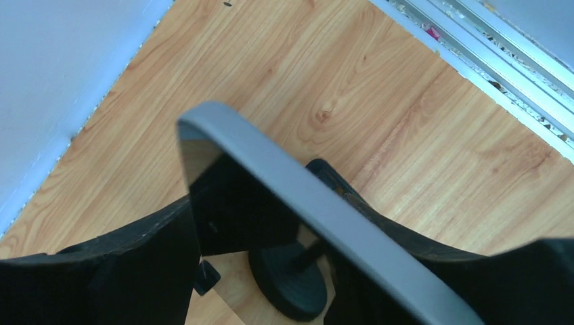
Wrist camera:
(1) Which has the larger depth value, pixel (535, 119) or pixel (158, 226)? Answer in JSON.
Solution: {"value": "pixel (535, 119)"}
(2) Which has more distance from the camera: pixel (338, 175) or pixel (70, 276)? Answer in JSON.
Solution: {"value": "pixel (338, 175)"}
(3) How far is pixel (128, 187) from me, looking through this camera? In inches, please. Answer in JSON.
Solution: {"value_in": 9.7}
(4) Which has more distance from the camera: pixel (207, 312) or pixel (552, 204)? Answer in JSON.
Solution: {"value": "pixel (207, 312)"}
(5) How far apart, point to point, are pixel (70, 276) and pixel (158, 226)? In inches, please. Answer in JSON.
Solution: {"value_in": 1.5}
